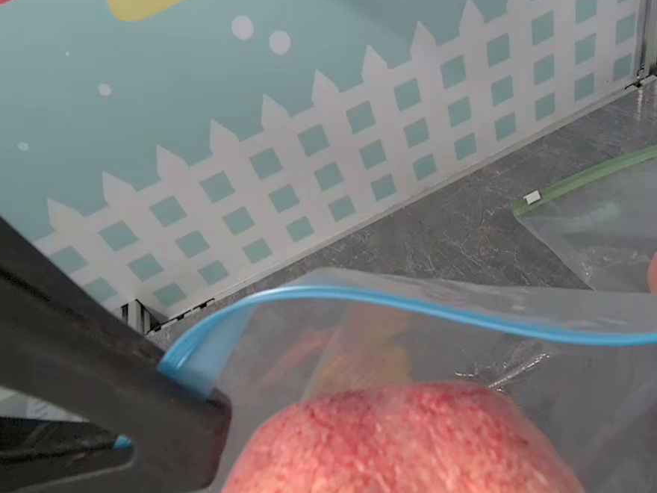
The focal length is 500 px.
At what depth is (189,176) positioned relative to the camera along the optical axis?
1.903ft

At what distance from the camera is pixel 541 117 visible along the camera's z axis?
658 mm

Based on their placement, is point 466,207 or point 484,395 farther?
point 466,207

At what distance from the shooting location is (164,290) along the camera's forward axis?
655mm

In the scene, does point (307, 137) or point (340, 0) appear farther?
point (307, 137)

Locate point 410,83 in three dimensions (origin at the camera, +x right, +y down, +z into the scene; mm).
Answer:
(99, -173, 584)

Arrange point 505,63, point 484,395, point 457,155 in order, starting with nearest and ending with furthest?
point 484,395, point 505,63, point 457,155

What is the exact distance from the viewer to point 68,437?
112 mm

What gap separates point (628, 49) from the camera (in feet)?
2.080

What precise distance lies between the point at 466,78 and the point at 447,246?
0.204 metres

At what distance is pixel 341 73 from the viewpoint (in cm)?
55.8

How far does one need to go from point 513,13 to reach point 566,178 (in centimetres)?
18.8

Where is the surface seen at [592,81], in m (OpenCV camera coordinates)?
(0.357, -0.206, 0.646)

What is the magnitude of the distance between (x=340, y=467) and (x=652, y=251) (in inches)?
18.04

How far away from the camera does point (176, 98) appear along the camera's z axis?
1.743 ft

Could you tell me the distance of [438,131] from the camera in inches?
24.78

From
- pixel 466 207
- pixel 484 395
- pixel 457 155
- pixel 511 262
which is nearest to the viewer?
pixel 484 395

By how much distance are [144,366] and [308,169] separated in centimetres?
52.4

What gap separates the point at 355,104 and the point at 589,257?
0.977ft

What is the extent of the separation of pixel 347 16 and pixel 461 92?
167 millimetres

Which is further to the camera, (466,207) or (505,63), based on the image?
(505,63)

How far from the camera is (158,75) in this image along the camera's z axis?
1.693ft

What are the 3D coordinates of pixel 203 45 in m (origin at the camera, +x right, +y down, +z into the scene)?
(-0.112, -0.174, 0.511)
